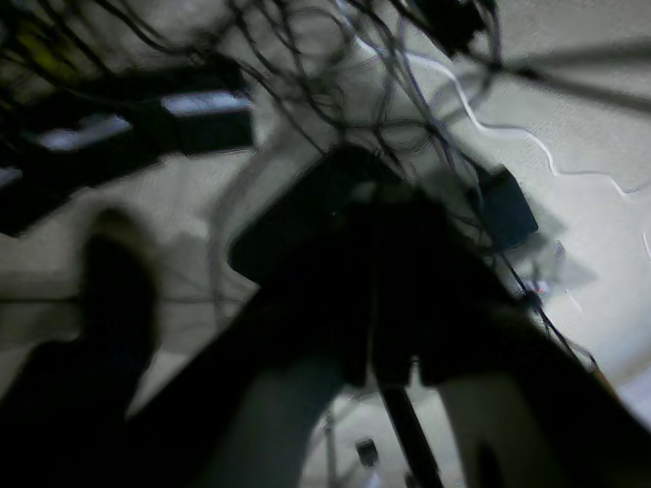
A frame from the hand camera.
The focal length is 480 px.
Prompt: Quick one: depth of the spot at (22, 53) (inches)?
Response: Approximately 21.5 in.

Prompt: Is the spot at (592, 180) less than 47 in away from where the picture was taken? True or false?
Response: True.

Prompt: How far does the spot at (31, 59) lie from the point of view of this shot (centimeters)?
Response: Approximately 55.2 cm.

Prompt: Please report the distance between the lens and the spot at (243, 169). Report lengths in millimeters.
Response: Approximately 688 mm.

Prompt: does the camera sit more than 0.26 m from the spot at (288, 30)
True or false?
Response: True.

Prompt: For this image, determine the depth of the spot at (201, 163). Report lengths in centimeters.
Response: Approximately 67.1 cm.

